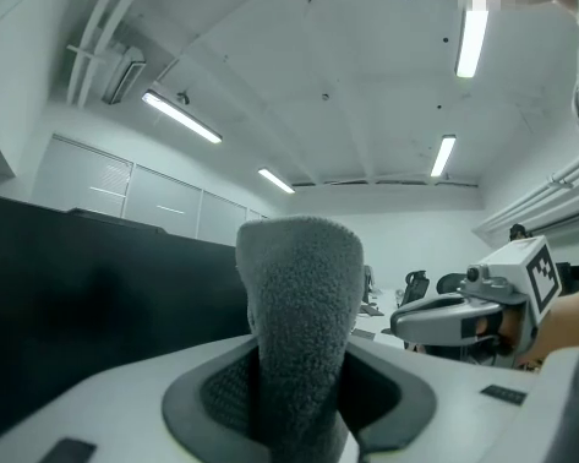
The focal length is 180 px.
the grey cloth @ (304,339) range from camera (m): 0.07
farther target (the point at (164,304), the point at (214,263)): point at (214,263)
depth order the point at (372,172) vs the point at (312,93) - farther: point at (372,172)
